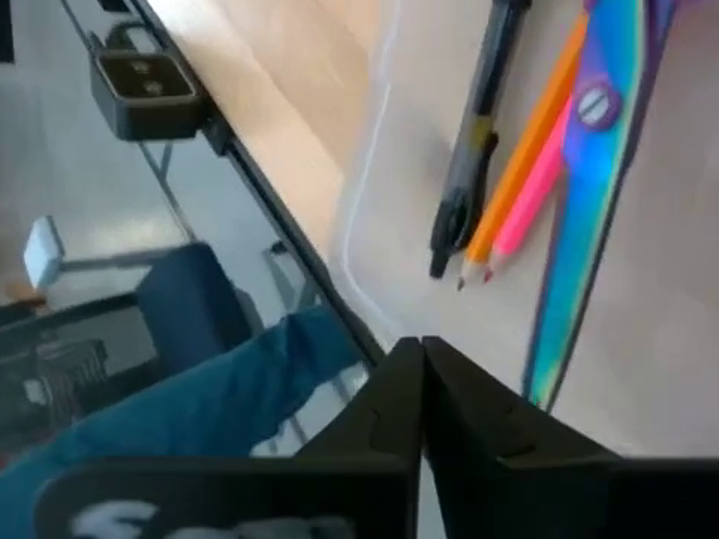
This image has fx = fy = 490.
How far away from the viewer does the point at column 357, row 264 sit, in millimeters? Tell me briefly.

220 millimeters.

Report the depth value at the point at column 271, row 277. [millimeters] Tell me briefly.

About 1873 millimeters from the camera.

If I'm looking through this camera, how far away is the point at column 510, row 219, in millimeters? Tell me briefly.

That's 146 millimeters.

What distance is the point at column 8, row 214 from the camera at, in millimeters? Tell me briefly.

About 5197 millimeters.

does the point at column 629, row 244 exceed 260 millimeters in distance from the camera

Nope

